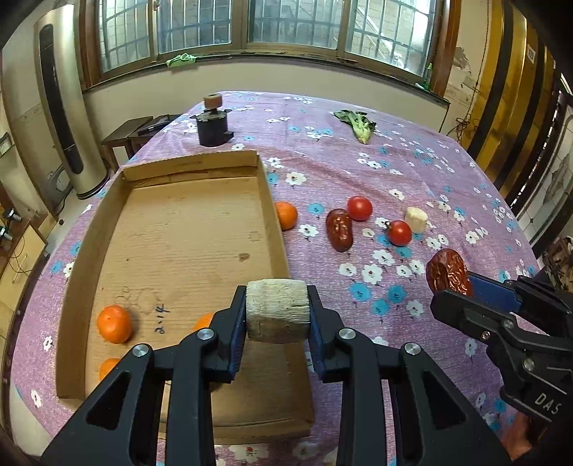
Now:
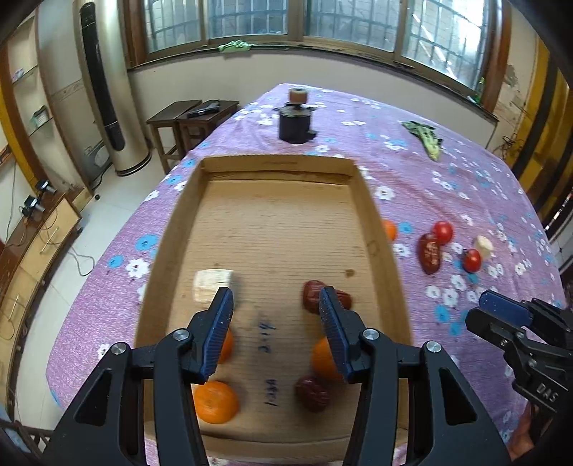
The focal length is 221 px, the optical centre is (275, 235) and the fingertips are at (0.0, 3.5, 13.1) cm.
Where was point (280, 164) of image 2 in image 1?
[187, 165]
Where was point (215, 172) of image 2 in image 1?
[135, 180]
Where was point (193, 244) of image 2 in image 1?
[112, 244]
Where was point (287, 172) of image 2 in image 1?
[196, 172]
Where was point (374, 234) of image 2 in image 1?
[268, 218]
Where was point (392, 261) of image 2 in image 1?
[279, 241]
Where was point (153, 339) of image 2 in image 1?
[77, 327]
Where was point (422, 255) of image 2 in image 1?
[330, 233]
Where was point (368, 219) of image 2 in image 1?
[265, 204]
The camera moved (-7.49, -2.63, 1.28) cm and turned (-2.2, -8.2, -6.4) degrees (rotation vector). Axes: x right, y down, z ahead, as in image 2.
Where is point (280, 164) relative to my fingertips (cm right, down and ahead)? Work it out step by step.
Same point in image 1: (187, 165)
Lens distortion: too large to triangulate
Depth ≈ 27.1 cm
Right of the camera ≈ 0.6 cm
Down from the camera ≈ -9.0 cm
Offset = (right, down, depth) - fingertips = (0.6, -9.0, 27.1) - (0.0, 3.5, 13.1) = (0.6, -12.5, 14.0) cm
If I closed now, would that point be between the fingertips? no
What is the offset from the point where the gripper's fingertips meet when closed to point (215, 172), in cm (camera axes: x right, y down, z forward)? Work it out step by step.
Same point in image 1: (135, 180)
Lens distortion: too large to triangulate
Depth ≈ 27.9 cm
Right of the camera ≈ -8.0 cm
Down from the camera ≈ -8.3 cm
Offset = (right, down, depth) - fingertips = (-8.0, -8.3, 27.9) - (0.0, 3.5, 13.1) = (-8.0, -11.8, 14.8) cm
If I closed now, would that point be between the fingertips? no
